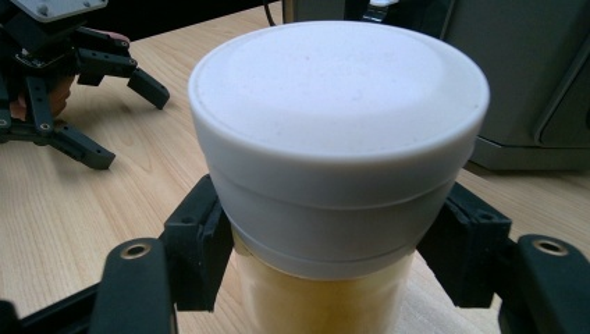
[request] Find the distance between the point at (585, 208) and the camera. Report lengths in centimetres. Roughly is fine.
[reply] about 16 centimetres
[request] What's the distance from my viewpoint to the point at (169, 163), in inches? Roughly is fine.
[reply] about 8 inches
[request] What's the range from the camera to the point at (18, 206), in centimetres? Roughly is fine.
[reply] about 18 centimetres
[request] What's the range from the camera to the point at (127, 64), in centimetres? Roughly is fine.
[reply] about 22 centimetres
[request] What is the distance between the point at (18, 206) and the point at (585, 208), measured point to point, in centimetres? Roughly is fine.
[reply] about 32 centimetres
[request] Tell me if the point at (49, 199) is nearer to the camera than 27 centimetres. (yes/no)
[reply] yes
